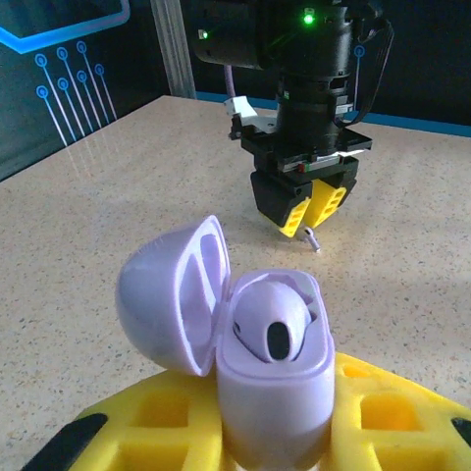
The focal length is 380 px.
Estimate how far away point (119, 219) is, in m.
0.44
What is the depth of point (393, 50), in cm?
58.2
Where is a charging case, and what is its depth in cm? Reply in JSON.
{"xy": [178, 296], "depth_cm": 5.6}
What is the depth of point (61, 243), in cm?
41.3
